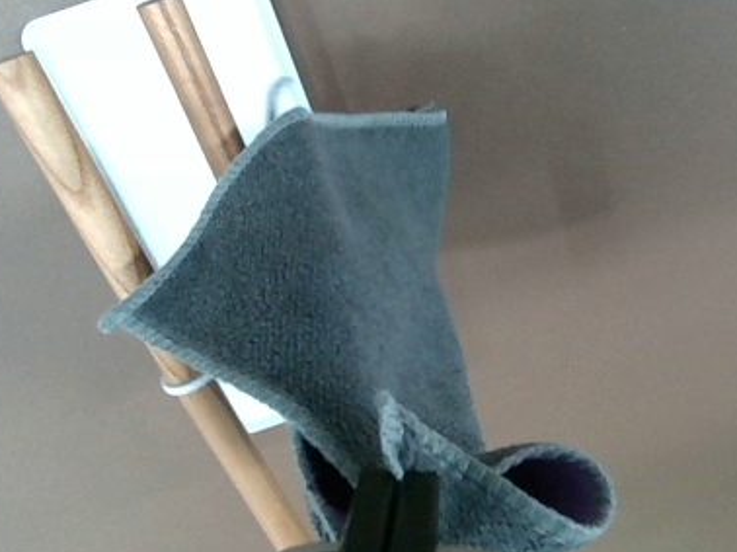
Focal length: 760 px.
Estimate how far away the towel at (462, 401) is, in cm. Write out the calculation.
Physical size ≈ 13.1 cm
Opposite edges: (224, 174), (600, 532)
Size in the image = √((600 - 224)² + (532 - 174)²) = 519 px
Distance from the camera = focal length × physical size / size in the image = 760 × 13.1 / 519 = 19.2 cm
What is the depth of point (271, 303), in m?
0.191
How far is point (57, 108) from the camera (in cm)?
22.5
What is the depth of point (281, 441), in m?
0.450
